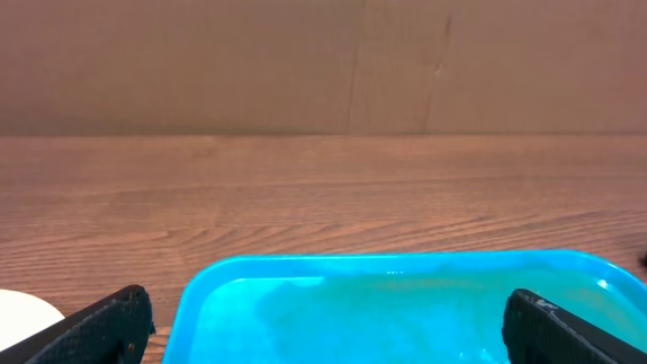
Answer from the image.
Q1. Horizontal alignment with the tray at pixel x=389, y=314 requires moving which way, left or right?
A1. right

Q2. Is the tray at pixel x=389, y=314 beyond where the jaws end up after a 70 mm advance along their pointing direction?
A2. yes

